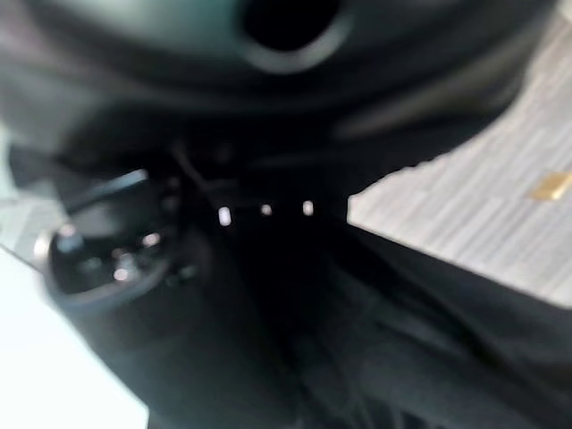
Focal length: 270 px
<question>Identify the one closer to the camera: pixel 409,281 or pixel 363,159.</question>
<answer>pixel 363,159</answer>
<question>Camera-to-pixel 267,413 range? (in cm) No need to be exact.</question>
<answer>7</answer>
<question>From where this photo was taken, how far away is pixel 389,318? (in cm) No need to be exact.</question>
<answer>8</answer>
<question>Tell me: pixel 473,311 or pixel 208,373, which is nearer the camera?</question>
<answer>pixel 208,373</answer>
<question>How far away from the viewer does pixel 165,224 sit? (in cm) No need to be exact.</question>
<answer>6</answer>
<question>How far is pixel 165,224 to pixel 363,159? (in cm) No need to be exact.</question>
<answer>4</answer>
